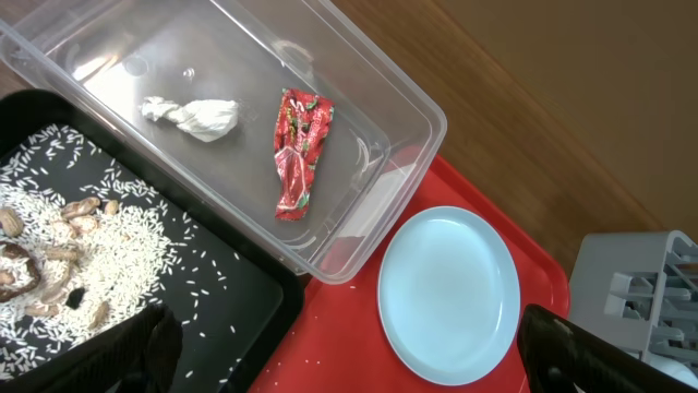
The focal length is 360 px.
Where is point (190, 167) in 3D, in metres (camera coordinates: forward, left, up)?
(0.322, 0.146, 0.027)

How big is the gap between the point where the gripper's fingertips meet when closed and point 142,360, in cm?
4.9

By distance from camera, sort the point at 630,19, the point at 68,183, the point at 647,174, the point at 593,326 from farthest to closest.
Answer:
the point at 647,174
the point at 630,19
the point at 593,326
the point at 68,183

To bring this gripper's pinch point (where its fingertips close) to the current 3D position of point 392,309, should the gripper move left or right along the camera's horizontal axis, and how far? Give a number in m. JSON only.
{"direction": "right", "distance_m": 0.045}

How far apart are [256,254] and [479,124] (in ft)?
1.101

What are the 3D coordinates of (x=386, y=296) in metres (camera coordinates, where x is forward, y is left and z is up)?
(0.366, -0.038, -0.102)

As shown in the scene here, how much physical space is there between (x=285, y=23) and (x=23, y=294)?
0.311m

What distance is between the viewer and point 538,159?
503 mm

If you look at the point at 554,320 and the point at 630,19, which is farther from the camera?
the point at 630,19

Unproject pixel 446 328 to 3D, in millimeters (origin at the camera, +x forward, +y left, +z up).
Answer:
(387, -106, -143)

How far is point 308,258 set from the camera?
34.1 centimetres

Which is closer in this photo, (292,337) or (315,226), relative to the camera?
(292,337)

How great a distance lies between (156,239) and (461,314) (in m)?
0.321

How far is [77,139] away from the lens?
292mm

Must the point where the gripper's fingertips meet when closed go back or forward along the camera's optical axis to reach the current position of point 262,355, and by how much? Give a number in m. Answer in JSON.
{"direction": "forward", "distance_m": 0.203}

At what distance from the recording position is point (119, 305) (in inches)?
10.96

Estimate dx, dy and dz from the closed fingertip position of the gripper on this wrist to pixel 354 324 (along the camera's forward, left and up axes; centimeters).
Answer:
(25.4, -0.6, -9.2)

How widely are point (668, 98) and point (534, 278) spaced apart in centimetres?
32.4

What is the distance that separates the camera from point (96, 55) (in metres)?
0.313

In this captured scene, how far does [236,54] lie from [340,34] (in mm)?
121

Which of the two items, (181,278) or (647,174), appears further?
(647,174)

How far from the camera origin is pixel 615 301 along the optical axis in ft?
1.360

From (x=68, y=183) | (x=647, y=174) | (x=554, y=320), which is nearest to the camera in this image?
(x=554, y=320)

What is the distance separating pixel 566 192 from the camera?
0.512m

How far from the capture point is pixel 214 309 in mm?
305

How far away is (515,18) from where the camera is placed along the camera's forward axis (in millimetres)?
488

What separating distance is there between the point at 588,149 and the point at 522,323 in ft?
1.870
